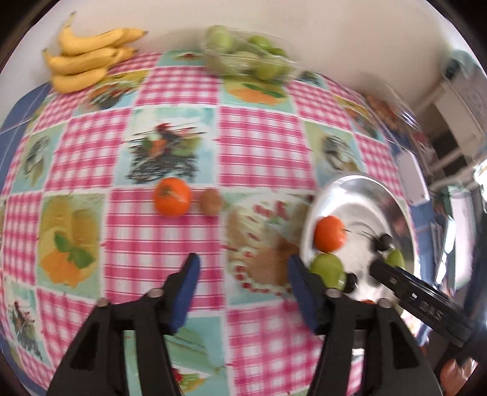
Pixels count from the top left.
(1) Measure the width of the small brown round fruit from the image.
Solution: Roughly 2.3 centimeters.
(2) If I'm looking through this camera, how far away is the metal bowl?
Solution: Roughly 23.2 centimeters.
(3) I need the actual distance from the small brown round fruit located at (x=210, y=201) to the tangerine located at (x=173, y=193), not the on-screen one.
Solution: Roughly 3.5 centimeters.
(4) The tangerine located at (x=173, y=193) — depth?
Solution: Roughly 15.1 centimeters.
